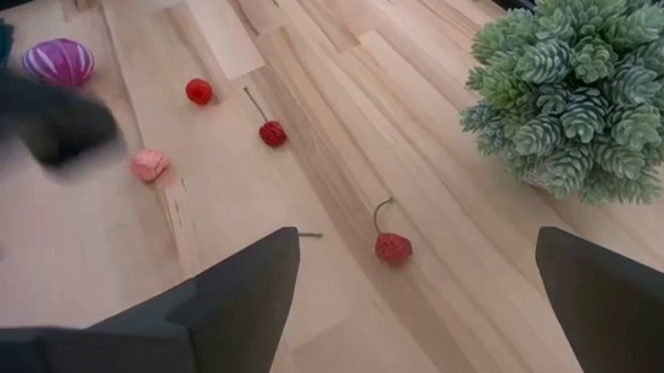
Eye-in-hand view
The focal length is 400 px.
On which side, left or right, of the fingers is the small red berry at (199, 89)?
left
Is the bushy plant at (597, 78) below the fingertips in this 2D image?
No.
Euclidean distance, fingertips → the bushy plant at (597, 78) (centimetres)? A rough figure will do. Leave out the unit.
14
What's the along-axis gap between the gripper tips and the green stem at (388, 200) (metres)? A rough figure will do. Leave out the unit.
0.18
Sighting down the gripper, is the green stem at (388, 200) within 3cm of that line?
No.
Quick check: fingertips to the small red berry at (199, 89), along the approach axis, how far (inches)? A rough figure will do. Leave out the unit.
11
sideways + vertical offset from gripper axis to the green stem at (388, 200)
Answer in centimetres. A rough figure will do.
left 1; down 7
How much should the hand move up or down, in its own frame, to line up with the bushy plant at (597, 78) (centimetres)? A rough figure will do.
up 3
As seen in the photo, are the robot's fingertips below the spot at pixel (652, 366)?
No.
